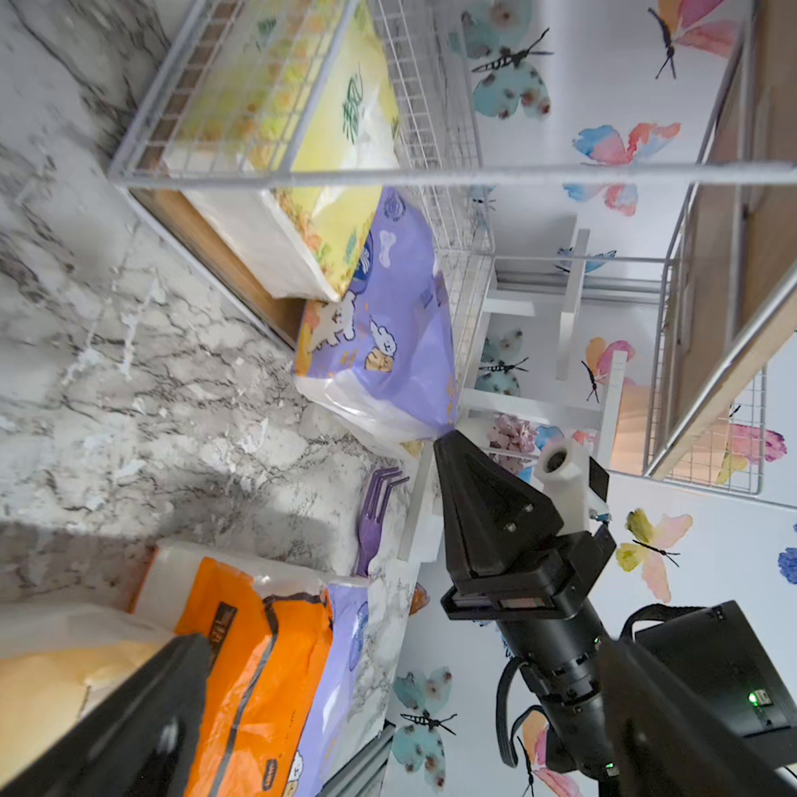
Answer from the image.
how far to the lavender tissue pack at (375,341) from the fingertips
I need it in inches.
7.3 in
